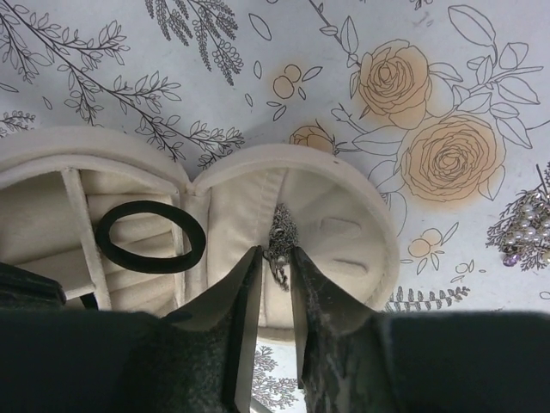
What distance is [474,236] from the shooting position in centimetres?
15.4

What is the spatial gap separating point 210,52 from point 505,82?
11.2cm

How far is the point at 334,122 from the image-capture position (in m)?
0.137

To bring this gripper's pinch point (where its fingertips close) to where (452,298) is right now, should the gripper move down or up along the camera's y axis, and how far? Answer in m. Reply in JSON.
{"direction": "down", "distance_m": 0.027}

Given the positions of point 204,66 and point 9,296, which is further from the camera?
point 204,66

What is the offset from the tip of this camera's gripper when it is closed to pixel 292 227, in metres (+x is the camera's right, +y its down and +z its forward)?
(0.007, -0.011, -0.004)

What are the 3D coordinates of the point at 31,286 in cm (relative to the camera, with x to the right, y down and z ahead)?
(-7.4, 2.3, 9.9)

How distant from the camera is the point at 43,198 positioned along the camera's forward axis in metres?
0.118

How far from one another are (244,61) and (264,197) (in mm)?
54

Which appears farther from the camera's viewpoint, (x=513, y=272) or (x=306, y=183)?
(x=513, y=272)

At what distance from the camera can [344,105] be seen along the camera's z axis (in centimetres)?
13.4

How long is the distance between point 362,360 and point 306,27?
0.394 feet

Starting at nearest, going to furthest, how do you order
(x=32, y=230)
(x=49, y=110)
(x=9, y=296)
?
(x=9, y=296), (x=32, y=230), (x=49, y=110)

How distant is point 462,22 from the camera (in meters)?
0.116

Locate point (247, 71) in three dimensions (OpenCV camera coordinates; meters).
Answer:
(-0.012, -0.054, 0.132)

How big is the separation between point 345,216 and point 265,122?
51 millimetres

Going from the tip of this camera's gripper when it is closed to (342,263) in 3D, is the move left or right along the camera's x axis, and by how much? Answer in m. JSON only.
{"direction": "right", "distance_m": 0.030}

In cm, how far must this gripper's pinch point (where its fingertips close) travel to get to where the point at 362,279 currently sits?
4.1

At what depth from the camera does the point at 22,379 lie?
3.0 centimetres

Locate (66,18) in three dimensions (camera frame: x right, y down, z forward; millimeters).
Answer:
(-83, -75, 130)

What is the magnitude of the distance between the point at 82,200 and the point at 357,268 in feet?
0.369

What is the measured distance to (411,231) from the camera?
0.157 m

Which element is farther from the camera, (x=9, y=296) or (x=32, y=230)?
(x=32, y=230)

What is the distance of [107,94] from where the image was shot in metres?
0.142

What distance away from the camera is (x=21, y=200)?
117 mm

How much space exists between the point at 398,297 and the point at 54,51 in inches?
7.65

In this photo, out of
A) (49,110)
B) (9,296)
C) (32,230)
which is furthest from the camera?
(49,110)
